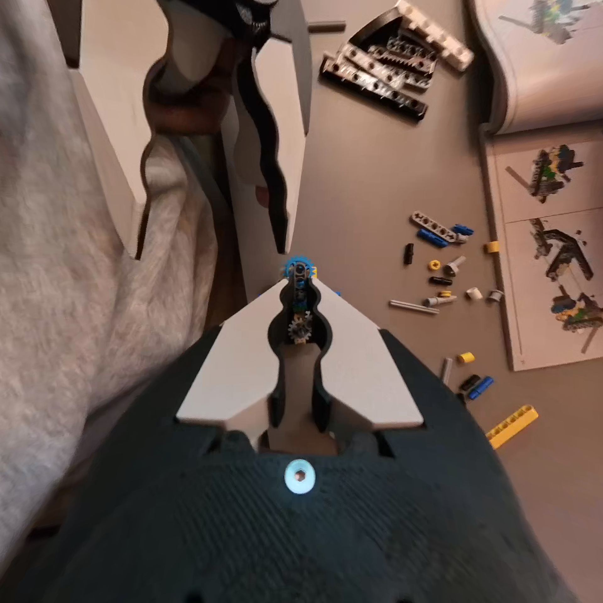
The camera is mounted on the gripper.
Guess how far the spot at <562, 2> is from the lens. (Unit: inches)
7.2 inches or so.
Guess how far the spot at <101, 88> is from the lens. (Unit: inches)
3.4 inches or so.
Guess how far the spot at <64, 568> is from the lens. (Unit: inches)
1.6 inches or so.
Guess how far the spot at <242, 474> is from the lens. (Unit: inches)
2.0 inches or so.
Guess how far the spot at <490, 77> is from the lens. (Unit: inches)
7.8 inches or so.
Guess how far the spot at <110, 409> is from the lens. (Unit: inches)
6.6 inches or so.
